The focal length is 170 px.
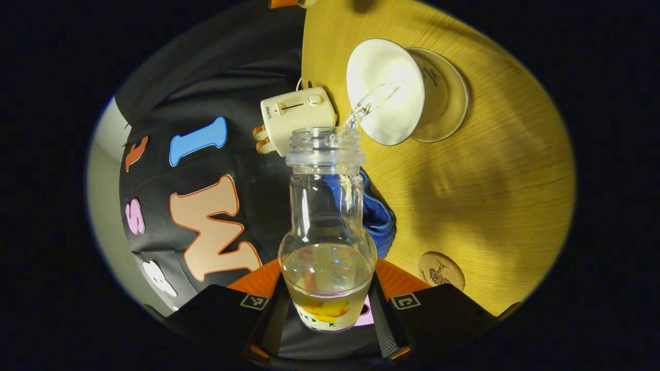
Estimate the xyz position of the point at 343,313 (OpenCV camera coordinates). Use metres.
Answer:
(0.009, 0.103, 0.089)

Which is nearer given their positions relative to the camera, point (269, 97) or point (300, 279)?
point (300, 279)

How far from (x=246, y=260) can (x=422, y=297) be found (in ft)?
2.205

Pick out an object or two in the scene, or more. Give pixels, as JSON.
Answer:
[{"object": "tilted clear water bottle", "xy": [326, 226]}, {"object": "white teacup", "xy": [385, 89]}]

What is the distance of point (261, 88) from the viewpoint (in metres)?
0.650

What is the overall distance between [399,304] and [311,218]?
0.073 m

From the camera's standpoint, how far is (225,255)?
1.687ft

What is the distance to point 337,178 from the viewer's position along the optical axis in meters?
0.086

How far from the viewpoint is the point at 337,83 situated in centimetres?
32.9

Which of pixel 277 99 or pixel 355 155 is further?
pixel 277 99

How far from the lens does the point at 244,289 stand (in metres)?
0.076

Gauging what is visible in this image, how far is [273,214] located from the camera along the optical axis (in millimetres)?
621

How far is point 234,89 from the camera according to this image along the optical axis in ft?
1.994

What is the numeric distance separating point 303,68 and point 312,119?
1.329ft

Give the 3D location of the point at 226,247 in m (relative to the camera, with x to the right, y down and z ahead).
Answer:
(-0.409, 0.261, 0.519)

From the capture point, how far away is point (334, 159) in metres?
0.084

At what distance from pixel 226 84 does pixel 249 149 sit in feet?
1.672

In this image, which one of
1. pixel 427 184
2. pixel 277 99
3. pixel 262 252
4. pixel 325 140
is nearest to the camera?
pixel 325 140
